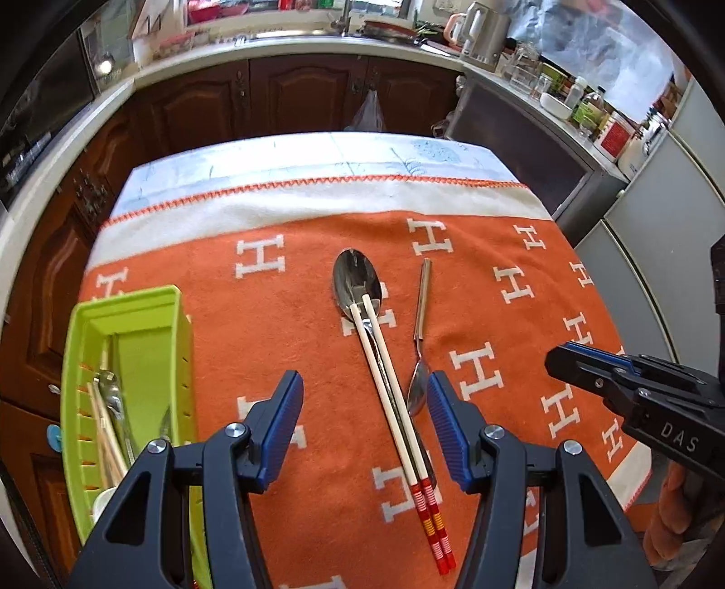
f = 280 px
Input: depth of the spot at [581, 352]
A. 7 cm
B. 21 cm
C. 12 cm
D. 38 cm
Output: C
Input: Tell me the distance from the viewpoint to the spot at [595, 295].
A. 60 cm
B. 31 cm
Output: B
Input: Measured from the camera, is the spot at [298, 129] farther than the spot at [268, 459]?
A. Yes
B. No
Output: A
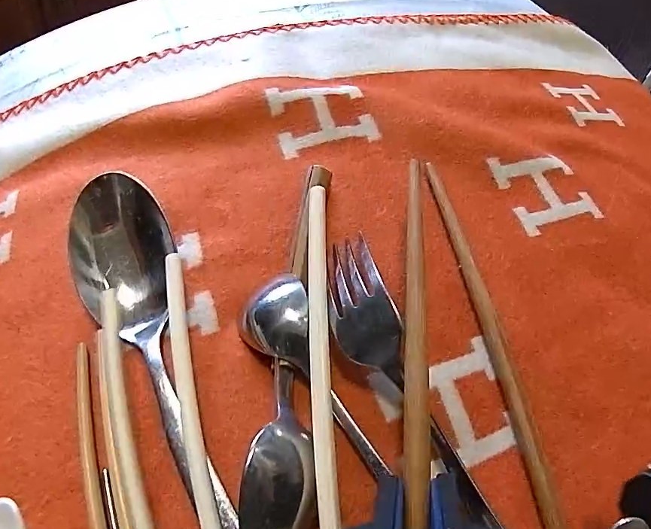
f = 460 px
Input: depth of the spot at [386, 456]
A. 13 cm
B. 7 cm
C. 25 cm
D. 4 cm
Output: A
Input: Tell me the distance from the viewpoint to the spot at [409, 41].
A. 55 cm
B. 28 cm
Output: B
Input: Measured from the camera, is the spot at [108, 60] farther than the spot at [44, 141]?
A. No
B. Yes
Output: B
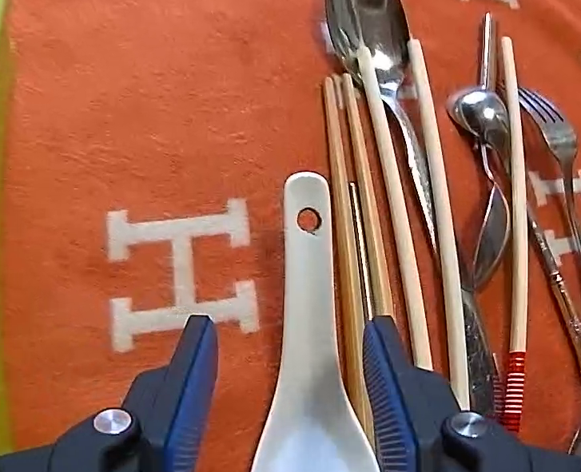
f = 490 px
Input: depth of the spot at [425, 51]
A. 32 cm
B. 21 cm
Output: B
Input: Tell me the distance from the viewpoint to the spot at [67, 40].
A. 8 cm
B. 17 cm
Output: B
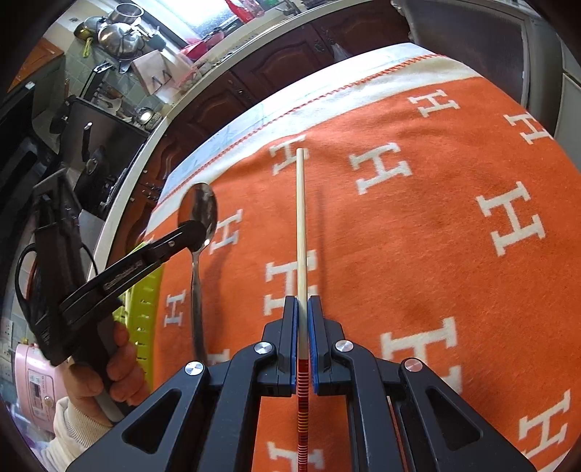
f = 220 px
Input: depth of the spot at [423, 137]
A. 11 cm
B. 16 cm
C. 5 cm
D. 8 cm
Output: B
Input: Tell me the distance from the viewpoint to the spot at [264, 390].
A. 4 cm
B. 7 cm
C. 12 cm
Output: B
